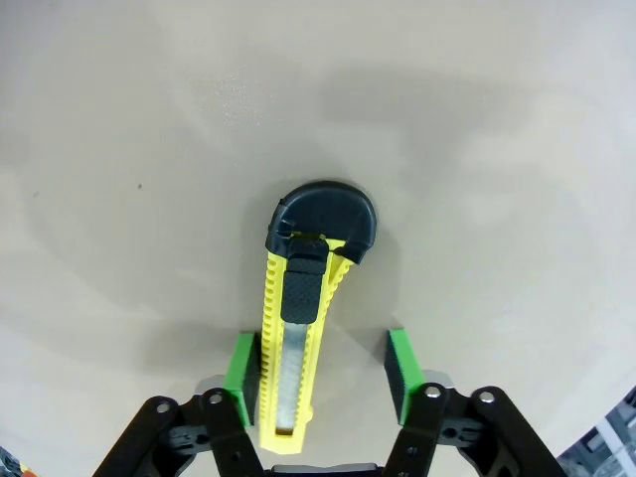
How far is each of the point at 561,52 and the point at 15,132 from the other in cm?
24.7

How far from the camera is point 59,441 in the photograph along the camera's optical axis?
214 mm

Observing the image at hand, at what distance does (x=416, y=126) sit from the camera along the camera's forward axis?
126 mm

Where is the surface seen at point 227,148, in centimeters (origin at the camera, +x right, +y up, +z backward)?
(-3.4, 3.6, -12.8)

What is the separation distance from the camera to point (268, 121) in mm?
125

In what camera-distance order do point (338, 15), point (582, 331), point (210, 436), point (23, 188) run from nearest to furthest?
1. point (210, 436)
2. point (338, 15)
3. point (23, 188)
4. point (582, 331)

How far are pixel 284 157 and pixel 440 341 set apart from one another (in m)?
0.113

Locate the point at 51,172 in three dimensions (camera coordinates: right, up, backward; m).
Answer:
(-0.121, 0.033, -0.129)

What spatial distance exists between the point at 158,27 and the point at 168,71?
0.061 feet

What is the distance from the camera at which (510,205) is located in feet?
0.455

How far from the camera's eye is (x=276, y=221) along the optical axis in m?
0.124

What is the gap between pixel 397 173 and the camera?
133 mm

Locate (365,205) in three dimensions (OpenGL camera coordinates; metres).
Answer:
(0.016, 0.014, -0.122)

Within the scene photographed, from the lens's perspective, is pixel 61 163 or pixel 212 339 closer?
pixel 61 163

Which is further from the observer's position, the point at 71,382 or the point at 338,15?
the point at 71,382

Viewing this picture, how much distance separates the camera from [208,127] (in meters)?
0.125

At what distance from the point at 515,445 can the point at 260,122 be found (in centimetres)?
13.0

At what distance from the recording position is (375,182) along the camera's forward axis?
0.440 feet

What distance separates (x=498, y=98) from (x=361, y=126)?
0.186 ft

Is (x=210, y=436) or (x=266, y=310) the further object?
(x=266, y=310)

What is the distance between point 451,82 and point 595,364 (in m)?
0.204

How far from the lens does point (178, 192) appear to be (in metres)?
0.134

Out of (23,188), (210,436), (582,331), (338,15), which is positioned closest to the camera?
(210,436)
